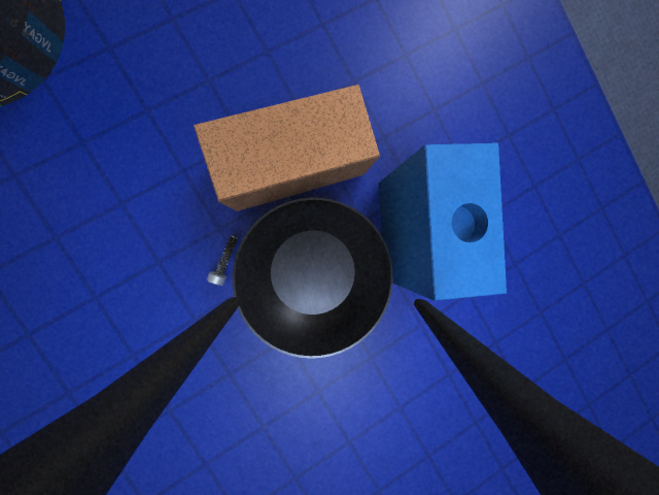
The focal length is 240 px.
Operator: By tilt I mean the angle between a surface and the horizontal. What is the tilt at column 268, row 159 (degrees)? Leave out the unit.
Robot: 0
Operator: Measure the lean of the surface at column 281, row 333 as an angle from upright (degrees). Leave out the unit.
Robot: 27
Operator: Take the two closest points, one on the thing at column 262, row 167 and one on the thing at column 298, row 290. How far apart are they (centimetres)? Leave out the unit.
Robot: 0.9
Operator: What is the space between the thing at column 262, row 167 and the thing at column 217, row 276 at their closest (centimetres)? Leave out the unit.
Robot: 1.7
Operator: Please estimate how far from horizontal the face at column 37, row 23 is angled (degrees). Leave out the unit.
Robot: 87
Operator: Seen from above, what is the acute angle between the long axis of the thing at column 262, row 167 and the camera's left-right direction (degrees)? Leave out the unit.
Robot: 17
